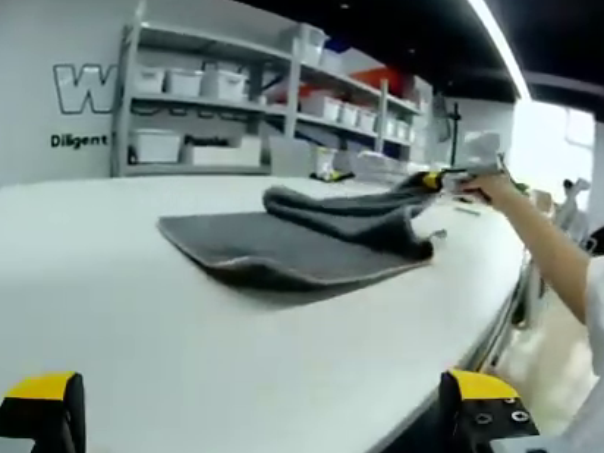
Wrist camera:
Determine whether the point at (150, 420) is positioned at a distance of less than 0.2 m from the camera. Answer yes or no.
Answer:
Yes.
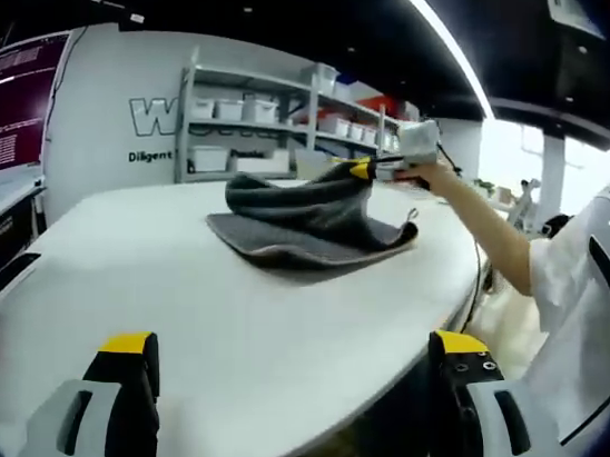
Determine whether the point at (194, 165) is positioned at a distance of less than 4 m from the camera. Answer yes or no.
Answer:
Yes.
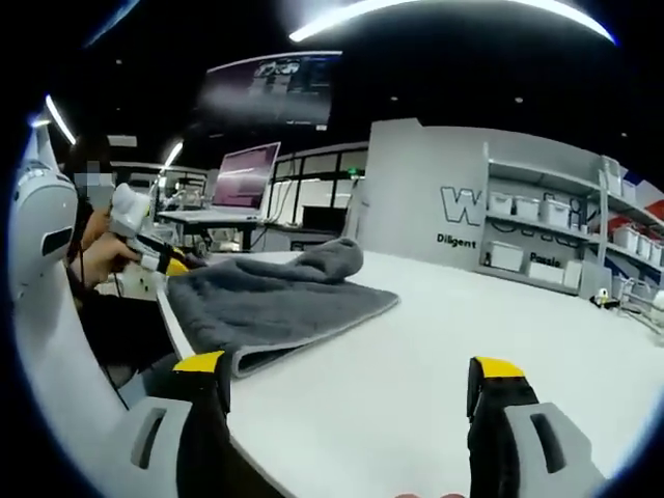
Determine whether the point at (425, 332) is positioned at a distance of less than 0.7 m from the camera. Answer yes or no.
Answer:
Yes.
